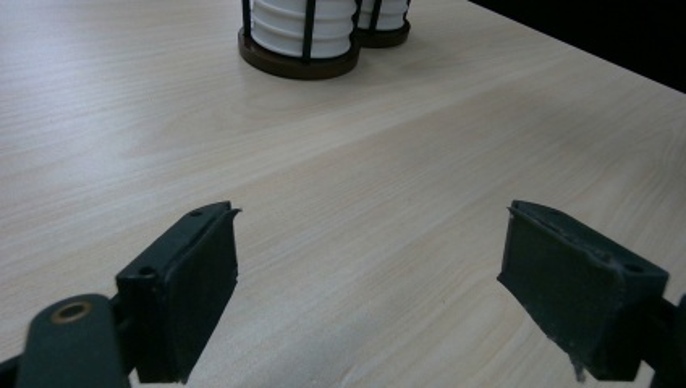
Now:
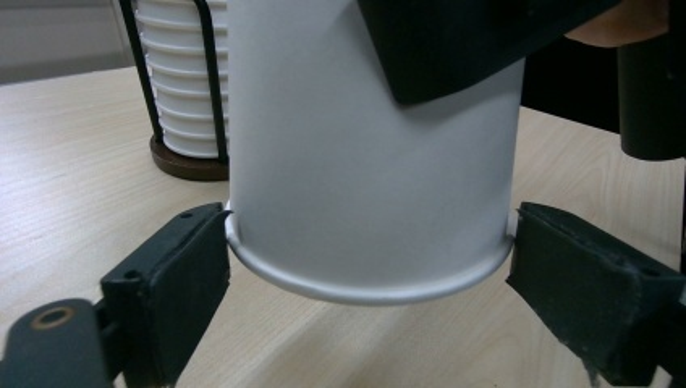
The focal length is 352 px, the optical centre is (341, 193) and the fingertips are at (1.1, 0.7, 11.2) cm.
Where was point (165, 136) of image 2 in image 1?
[253, 29]
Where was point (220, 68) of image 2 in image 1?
out of view
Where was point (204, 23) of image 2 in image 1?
out of view
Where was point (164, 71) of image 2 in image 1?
out of view
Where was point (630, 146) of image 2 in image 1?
out of view
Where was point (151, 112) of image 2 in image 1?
[244, 3]
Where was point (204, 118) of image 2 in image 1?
[295, 15]
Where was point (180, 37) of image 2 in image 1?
out of view
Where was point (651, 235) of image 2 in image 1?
out of view
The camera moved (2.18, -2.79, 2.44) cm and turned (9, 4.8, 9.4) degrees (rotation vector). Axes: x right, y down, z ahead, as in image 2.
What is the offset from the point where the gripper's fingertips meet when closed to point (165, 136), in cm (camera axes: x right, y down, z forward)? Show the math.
Same point in image 1: (253, 29)
Lens distortion: small
Corrected for the turn = (253, 29) rotated by (-9, -4.8, -9.4) degrees = (206, 107)
Parallax in x = 206 - 165 = 41 px
Pixels from centre = 206 - 341 = -135 px
Depth = (focal length * move right - pixels from centre * move ahead) / parallax = (352 * 2.18 - (-135) * 2.44) / 41 = (767.36 - (-329.4)) / 41 = 1096.76 / 41 = 26.8 cm
Right of the camera = (x - centre x) * depth / focal length = (165 - 341) * 26.8 / 352 = -13.4 cm
Down from the camera = (y - centre y) * depth / focal length = (136 - 193) * 26.8 / 352 = -4.3 cm
Offset = (right, down, depth) - fingertips = (-13.4, -4.3, 26.8) - (1.1, 0.7, 11.2) = (-14.5, -5.0, 15.6) cm
Between the fingers? no
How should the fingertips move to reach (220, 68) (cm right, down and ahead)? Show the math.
Same point in image 1: out of view, so can't triangulate
Estimated depth: about 22.4 cm
Right of the camera = (x - centre x) * depth / focal length = (220 - 341) * 22.4 / 352 = -7.7 cm
Down from the camera = (y - centre y) * depth / focal length = (68 - 193) * 22.4 / 352 = -8.0 cm
Offset = (right, down, depth) - fingertips = (-7.7, -8.0, 22.4) - (1.1, 0.7, 11.2) = (-8.8, -8.7, 11.2) cm
Between the fingers? no
